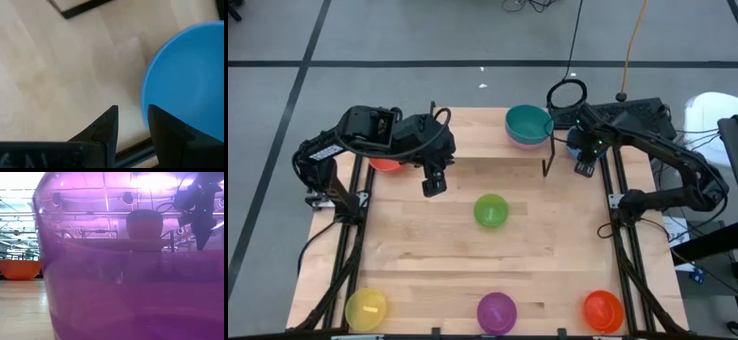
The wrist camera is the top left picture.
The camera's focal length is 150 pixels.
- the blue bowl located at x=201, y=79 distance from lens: 21.8 centimetres.
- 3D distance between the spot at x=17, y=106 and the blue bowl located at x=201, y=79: 26.3 centimetres.
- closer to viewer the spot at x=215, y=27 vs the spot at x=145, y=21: The spot at x=215, y=27.
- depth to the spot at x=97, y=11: 19.8 centimetres.
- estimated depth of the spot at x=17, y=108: 21.0 centimetres.
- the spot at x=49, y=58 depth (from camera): 20.3 centimetres.
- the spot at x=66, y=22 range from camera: 19.7 centimetres.
